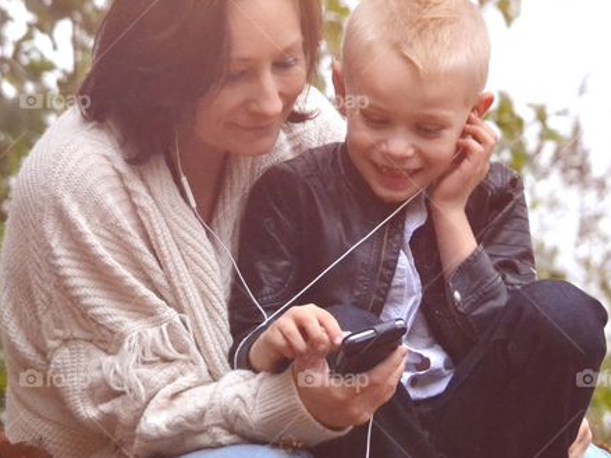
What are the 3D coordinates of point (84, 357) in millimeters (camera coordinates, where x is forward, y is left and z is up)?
(3010, 413, -239)

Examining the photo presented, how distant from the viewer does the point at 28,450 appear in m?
3.19

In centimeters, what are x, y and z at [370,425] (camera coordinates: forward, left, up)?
(294, -12, -36)

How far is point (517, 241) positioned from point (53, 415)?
97 cm

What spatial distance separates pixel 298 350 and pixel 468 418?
0.49m

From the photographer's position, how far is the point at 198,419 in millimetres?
2918

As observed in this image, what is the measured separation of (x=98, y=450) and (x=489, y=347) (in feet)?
2.57

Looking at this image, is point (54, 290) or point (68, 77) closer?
point (54, 290)

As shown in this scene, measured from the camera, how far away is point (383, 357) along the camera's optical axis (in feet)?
9.07

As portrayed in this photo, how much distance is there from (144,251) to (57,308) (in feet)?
0.67

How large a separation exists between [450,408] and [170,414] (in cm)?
54

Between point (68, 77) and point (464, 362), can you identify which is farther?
point (68, 77)

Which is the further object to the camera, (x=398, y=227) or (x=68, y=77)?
(x=68, y=77)

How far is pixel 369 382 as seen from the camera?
276 centimetres

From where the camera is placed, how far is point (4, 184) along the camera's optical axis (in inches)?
182

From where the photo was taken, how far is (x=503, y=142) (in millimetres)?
5103

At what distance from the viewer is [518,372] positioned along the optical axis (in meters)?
2.99

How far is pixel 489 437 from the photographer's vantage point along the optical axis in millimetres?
3068

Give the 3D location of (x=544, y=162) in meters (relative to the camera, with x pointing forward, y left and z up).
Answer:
(5.53, -0.83, 0.23)

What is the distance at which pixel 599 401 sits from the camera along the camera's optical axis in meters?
5.04

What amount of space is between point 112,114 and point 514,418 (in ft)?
3.21
